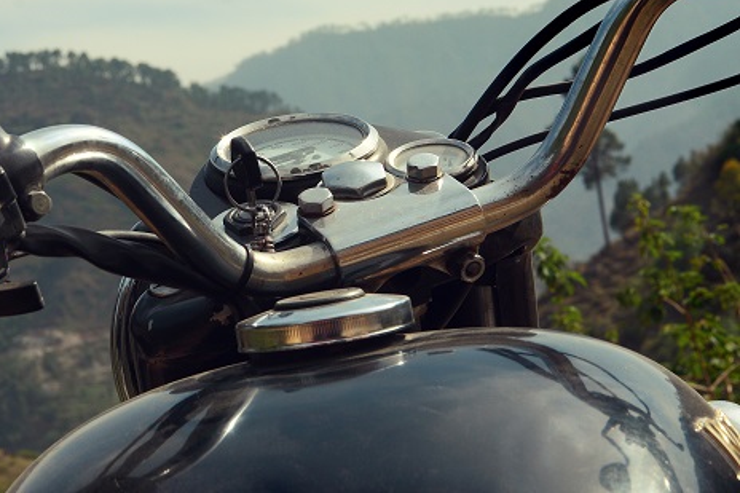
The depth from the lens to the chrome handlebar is 1066 millimeters.
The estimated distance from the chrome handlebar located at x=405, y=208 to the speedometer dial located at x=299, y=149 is 140 millimeters.
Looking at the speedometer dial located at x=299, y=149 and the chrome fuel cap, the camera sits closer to the chrome fuel cap.
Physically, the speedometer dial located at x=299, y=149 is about 99 millimeters in length.
